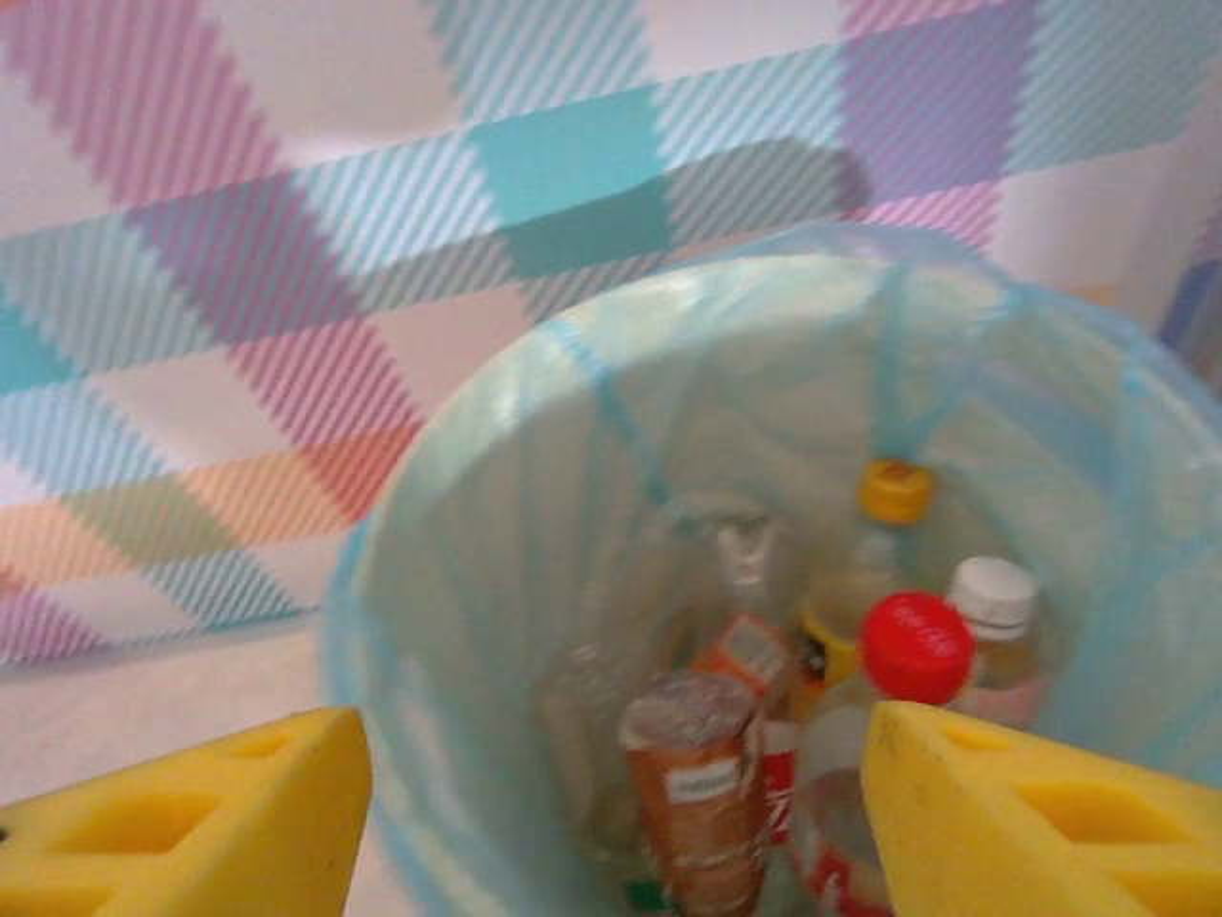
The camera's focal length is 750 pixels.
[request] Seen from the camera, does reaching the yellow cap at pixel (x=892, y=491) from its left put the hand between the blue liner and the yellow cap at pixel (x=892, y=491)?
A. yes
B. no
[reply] A
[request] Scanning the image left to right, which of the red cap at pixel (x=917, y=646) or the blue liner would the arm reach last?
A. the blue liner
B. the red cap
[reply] B
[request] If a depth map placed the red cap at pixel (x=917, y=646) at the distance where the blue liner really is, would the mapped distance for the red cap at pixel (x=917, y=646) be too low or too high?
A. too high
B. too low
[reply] A
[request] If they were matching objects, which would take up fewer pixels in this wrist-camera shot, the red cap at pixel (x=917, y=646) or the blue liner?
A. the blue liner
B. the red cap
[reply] A
